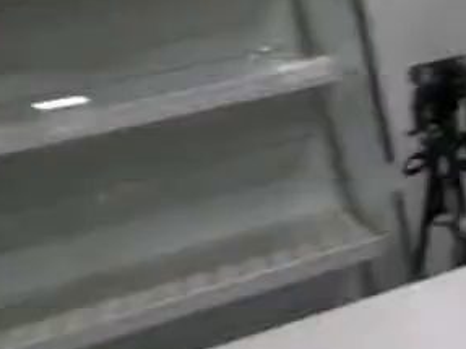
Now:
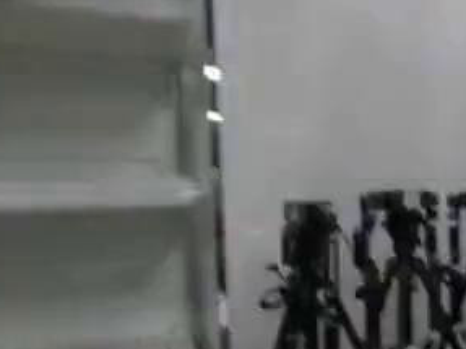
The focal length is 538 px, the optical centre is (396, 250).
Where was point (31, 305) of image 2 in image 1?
[208, 200]
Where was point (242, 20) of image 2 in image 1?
out of view
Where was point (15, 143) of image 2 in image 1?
[158, 53]
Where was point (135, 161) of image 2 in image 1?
[263, 50]
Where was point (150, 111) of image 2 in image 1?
out of view
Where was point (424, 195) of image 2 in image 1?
out of view
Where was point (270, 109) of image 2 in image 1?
out of view
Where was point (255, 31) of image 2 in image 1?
out of view
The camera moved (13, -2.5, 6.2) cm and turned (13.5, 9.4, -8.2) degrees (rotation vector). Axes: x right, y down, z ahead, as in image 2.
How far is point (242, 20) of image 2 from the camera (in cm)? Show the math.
In image 1: out of view, so can't triangulate
Depth by eye: about 155.3 cm
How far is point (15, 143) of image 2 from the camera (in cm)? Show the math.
In image 1: (158, 53)
Lens distortion: too large to triangulate
Depth by eye: about 118.7 cm
